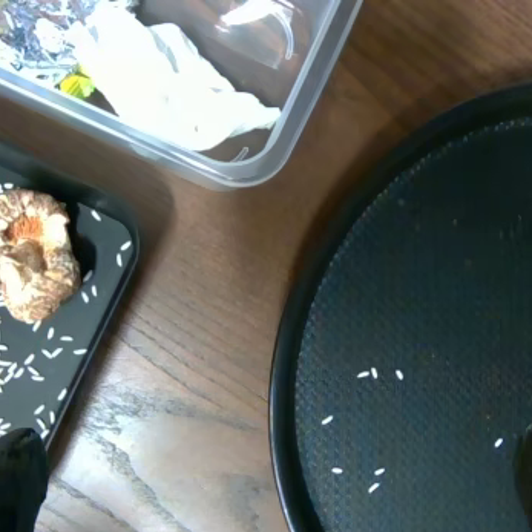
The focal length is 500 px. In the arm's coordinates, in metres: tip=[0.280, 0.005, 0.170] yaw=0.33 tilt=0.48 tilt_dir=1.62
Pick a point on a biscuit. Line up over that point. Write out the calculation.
Biscuit: pixel (31, 262)
Spot straight below the gripper: (233, 339)
Offset right in the image ≈ -0.100 m
Offset up in the image ≈ 0.039 m
Image right, in the arm's axes = (cos(yaw), sin(yaw)) = (cos(0.33), sin(0.33)) = (0.946, 0.324)
Image up, in the arm's axes = (-sin(yaw), cos(yaw)) = (-0.324, 0.946)
Move = offset right × image right + offset up × image up = -0.100 × (0.946, 0.324) + 0.039 × (-0.324, 0.946) = (-0.107, 0.004) m
New position = tip + move = (0.280, 0.005) + (-0.107, 0.004) = (0.173, 0.009) m
Length of the move = √((-0.107)² + 0.004²) = 0.107 m
Lined up before the move (within 0.02 m)? 0.107 ≥ 0.02, so no
